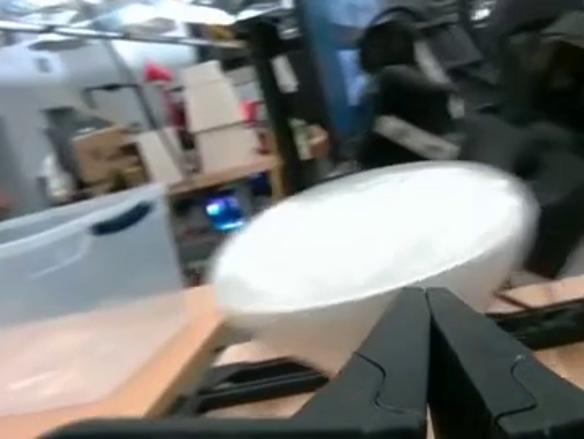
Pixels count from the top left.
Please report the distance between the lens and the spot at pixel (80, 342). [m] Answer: ~0.804 meters
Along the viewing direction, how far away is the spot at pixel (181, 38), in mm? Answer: ~5639 millimeters
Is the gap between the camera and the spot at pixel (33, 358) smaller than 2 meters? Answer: Yes
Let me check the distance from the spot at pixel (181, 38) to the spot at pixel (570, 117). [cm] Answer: ~580.8 centimeters
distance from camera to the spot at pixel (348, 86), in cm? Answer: ~100.0 centimeters
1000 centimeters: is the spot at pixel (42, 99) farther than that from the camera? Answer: No
